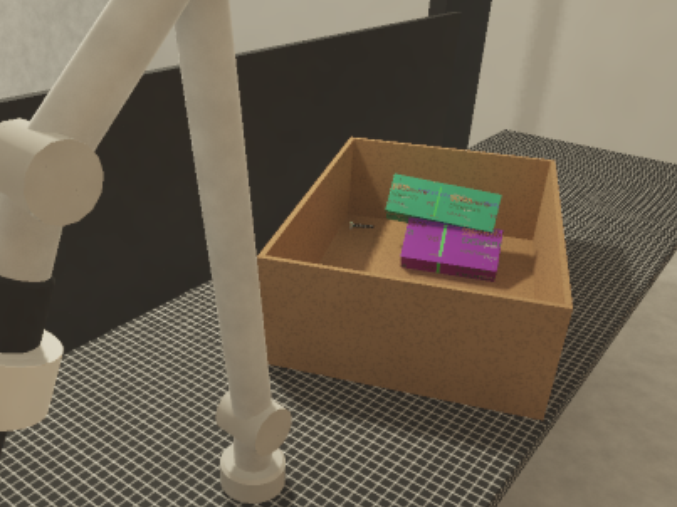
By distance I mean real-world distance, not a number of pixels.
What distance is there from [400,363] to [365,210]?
2.014 ft

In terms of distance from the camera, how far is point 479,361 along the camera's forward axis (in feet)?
3.02

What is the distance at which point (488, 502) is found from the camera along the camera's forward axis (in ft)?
2.60

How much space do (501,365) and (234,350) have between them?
0.40m

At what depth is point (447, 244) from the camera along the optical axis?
128.4 centimetres

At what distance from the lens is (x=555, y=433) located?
197.7cm

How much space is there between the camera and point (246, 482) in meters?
0.74

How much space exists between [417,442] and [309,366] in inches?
7.61

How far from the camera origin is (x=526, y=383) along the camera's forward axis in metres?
0.92

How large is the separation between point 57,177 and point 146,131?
2.880 feet

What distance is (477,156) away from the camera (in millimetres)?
1414

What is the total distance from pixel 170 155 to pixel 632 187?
3.753ft

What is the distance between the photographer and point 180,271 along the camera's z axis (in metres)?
1.45

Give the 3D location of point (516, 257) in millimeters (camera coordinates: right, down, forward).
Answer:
(340, 9, 1380)

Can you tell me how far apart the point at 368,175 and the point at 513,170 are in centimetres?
28.6

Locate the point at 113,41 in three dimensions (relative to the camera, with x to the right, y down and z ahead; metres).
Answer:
(-0.146, -0.138, 0.449)

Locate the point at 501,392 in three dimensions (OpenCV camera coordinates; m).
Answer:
(0.213, 0.183, 0.932)

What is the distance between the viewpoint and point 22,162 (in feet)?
1.35
